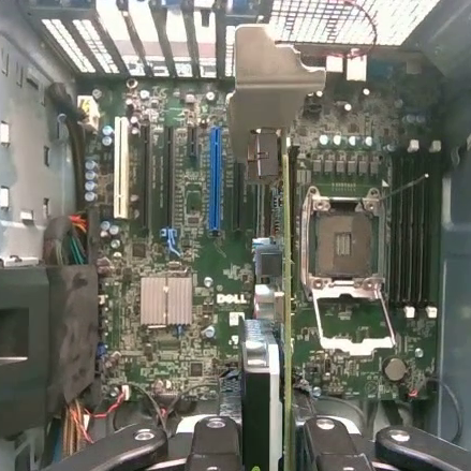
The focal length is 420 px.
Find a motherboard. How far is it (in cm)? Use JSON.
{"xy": [190, 262], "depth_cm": 37.7}
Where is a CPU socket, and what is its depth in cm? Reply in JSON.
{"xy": [342, 227], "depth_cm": 38.1}
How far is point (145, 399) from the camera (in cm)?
37.8
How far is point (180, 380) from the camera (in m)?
0.38
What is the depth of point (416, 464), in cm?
9.0
